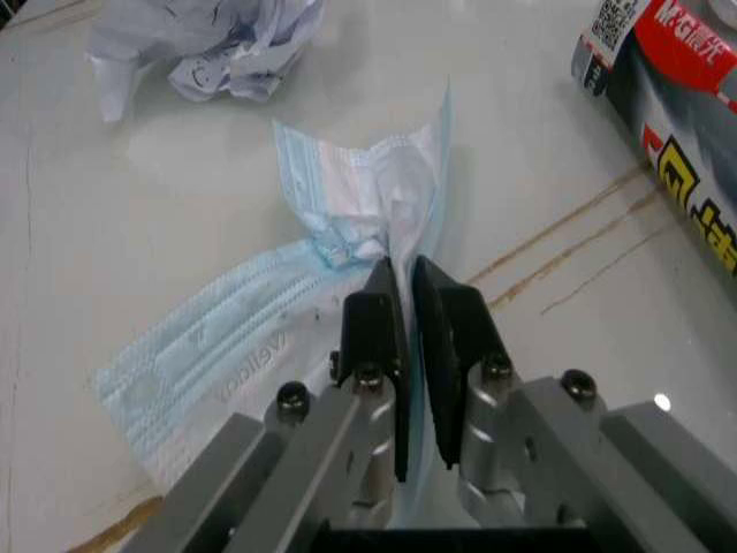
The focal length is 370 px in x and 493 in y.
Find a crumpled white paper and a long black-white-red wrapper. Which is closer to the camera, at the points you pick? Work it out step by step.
Crumpled white paper: at (209, 47), depth ~ 21.6 cm
Long black-white-red wrapper: at (668, 103), depth ~ 12.6 cm
Depths: 12.6 < 21.6
Answer: long black-white-red wrapper
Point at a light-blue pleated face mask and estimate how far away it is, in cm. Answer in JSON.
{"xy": [294, 311], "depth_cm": 13.7}
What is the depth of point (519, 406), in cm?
7.8
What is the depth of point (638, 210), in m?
0.131
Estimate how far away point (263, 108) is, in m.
0.201
